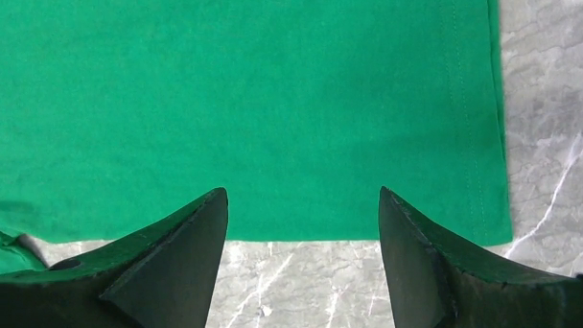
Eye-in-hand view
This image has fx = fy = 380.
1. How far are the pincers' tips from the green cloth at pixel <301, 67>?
8.9 centimetres
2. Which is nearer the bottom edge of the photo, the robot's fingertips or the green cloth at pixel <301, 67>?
the robot's fingertips
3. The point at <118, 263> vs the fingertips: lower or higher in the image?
lower
